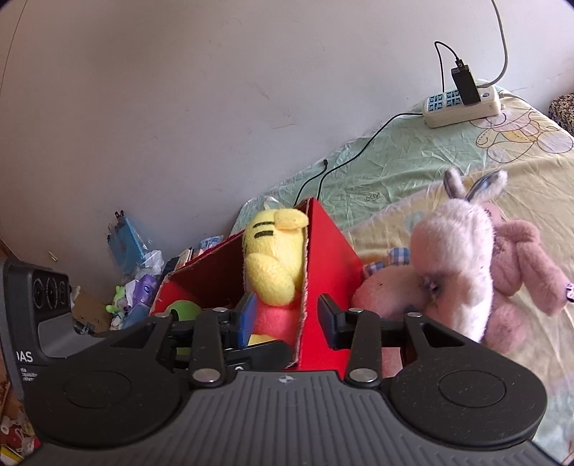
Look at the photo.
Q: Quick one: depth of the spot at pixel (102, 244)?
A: 42 inches.
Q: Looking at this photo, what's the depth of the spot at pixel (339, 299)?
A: 9 inches.
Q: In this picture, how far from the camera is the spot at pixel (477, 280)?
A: 6 inches.
